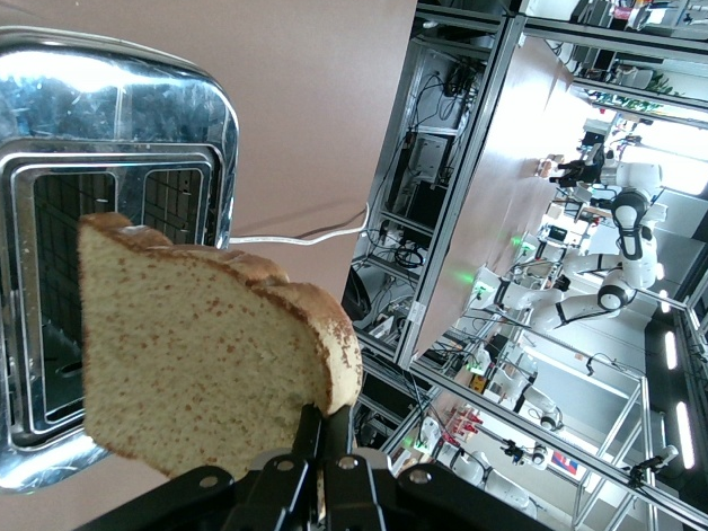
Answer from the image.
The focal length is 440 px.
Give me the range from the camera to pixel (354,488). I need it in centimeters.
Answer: I'd estimate 10.3 centimeters.
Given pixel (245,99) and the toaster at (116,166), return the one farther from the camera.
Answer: It would be pixel (245,99).
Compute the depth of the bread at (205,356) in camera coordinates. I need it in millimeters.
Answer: It's about 172 millimeters away.
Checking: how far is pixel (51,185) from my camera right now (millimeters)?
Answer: I'd say 206 millimeters.
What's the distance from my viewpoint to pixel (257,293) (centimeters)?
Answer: The camera is 15.5 centimeters from pixel (257,293).
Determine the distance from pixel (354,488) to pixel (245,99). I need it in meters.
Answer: Somewhere around 0.472 meters.
